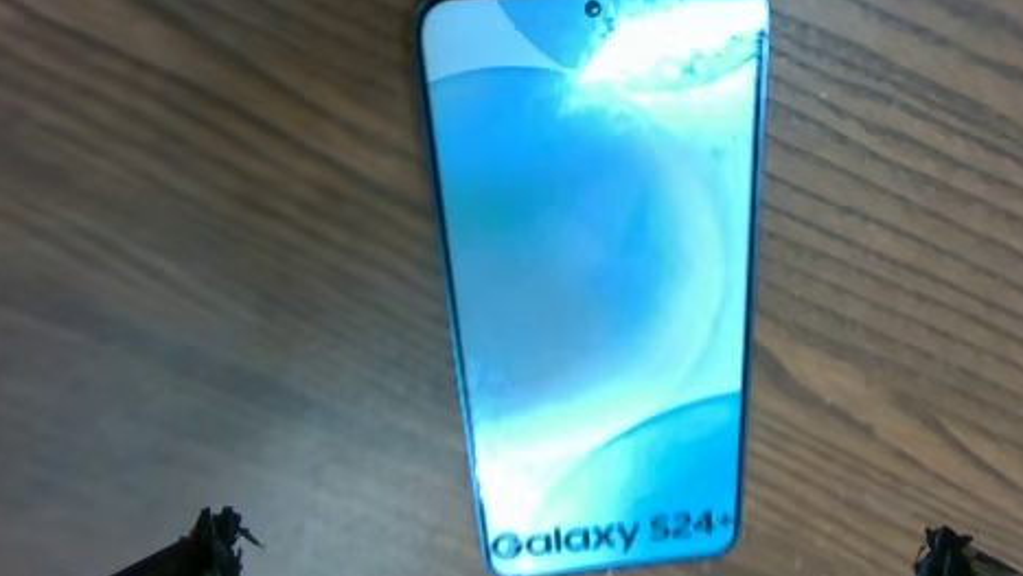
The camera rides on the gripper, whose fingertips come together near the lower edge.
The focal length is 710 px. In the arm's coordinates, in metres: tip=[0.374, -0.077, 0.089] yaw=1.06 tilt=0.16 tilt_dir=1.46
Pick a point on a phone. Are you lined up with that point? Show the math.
Phone: pixel (592, 77)
Where the gripper would land: (529, 321)
Error right in the image ≈ 0.014 m
Error up in the image ≈ 0.057 m
Image right, in the arm's axes = (cos(yaw), sin(yaw)) = (cos(1.06), sin(1.06)) = (0.489, 0.872)
Image up, in the arm's axes = (-sin(yaw), cos(yaw)) = (-0.872, 0.489)
Move = error right * image right + error up * image up = 0.014 * (0.489, 0.872) + 0.057 * (-0.872, 0.489) = (-0.043, 0.040) m
New position = tip + move = (0.374, -0.077) + (-0.043, 0.040) = (0.331, -0.037) m
Length of the move = sqrt((-0.043)^2 + 0.040^2) = 0.059 m
Lined up (within 0.02 m)? 0.059 >= 0.02, so no
